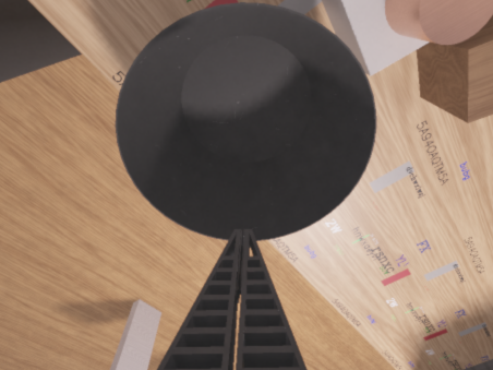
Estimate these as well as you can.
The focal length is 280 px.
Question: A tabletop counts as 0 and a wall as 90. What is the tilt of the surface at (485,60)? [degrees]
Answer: 0 degrees

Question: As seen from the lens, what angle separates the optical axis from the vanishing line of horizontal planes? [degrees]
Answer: 56 degrees

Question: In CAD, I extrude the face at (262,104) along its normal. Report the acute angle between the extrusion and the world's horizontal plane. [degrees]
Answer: 90 degrees

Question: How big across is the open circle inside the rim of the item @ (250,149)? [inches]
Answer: 7 inches

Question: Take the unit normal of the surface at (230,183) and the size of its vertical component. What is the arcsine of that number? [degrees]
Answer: 20 degrees

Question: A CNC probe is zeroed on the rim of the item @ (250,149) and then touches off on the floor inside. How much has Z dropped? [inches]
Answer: 4 inches

